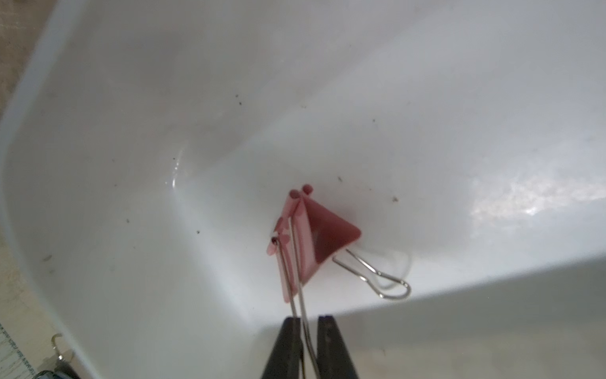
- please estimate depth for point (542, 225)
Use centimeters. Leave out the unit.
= 8.5
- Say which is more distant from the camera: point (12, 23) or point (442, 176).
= point (12, 23)
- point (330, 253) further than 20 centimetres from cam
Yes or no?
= No
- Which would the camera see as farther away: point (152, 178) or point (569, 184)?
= point (152, 178)
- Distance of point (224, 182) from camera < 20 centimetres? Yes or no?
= Yes
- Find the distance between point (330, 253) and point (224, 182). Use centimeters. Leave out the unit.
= 5.8
